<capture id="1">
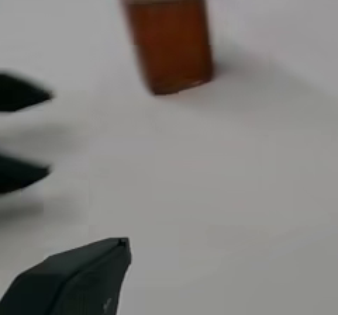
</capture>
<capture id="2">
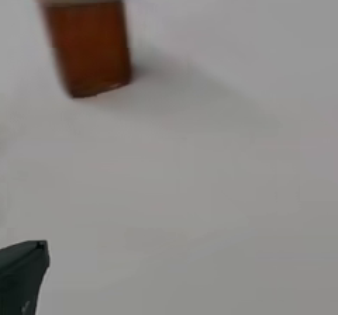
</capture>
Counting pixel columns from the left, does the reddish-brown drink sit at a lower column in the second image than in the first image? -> Yes
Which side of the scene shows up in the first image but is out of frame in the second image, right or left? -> Left
